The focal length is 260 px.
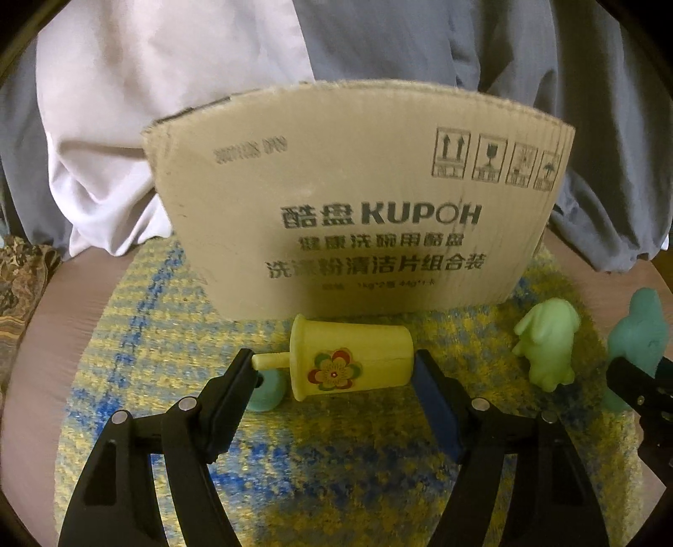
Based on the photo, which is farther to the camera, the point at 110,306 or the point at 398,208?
the point at 110,306

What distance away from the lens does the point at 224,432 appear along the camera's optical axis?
0.069 meters

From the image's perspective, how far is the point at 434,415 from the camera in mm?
80

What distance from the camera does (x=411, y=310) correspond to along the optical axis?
0.182 metres

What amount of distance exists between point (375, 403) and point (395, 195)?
118 mm

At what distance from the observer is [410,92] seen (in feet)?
0.256

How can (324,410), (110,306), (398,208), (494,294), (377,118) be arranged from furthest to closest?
1. (110,306)
2. (494,294)
3. (324,410)
4. (398,208)
5. (377,118)

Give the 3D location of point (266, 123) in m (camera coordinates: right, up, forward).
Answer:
(-0.027, 0.066, 0.088)

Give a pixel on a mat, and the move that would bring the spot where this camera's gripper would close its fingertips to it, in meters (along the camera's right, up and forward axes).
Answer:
(147, 337), offset (-0.167, -0.012, 0.056)

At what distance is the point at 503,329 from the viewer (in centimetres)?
17.0

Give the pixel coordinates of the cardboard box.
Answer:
[358,202]

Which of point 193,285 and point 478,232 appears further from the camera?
point 193,285

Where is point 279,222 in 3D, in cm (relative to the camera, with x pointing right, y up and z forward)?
(-2.7, 3.1, 12.5)

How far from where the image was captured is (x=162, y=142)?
8.7 centimetres

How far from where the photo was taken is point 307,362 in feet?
0.343

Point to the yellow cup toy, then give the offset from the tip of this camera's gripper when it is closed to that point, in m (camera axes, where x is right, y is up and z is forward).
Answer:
[351, 358], offset (0.008, 0.003, -0.022)

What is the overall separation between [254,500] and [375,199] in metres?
0.175

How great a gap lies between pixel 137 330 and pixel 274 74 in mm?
334

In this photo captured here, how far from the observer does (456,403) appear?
72 millimetres

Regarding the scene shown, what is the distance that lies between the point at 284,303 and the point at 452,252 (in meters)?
0.112
